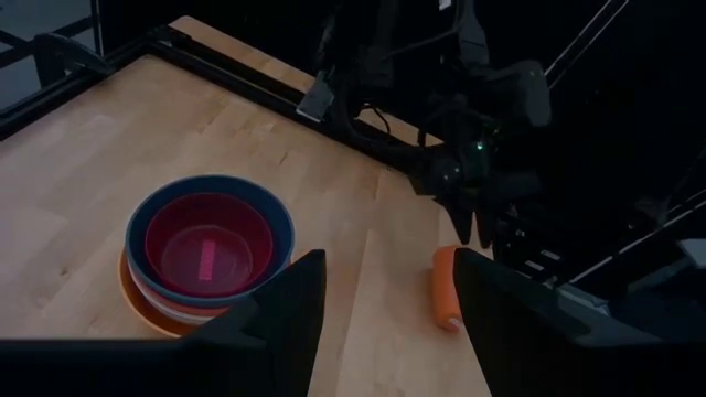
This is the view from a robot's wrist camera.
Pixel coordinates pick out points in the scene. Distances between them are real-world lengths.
What's the straight distance from point (x=153, y=199) over to point (x=383, y=133)? Reply in plain English.
Roughly 49.3 cm in a straight line.
Depth-wise, which is further back, point (x=153, y=199) or point (x=354, y=245)? Reply in plain English.
That's point (x=354, y=245).
Does point (x=383, y=133) fall at a range of less than 200 cm from the camera? Answer yes or no.
Yes.
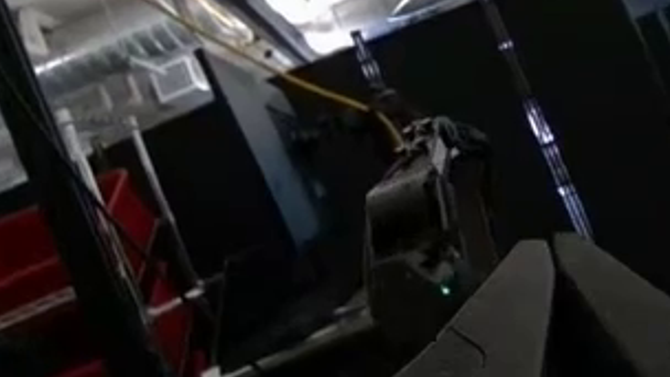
What's the straight distance from point (x=598, y=14) over to point (x=565, y=36)? Reply in plain English.
Roughly 17.1 cm in a straight line.
Depth-wise, which is further back, point (x=598, y=14) or point (x=481, y=168)? Reply in plain English.
That's point (x=598, y=14).
Does point (x=228, y=274) fall at a range of less than 230 cm from the camera? Answer yes or no.
Yes.
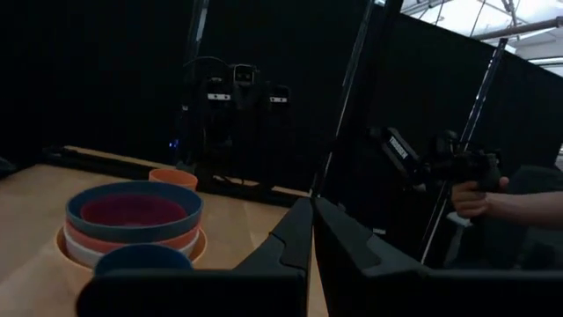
What's the straight distance from point (x=542, y=123) over to point (x=464, y=121)? Reply in plain English.
Roughly 61.3 cm in a straight line.
Depth-wise, which is further back, point (x=513, y=109) or point (x=192, y=41)? Reply in plain English.
That's point (x=513, y=109).
Does point (x=21, y=203) fall at a range of less than 100 cm from the camera? Answer yes or no.
Yes.
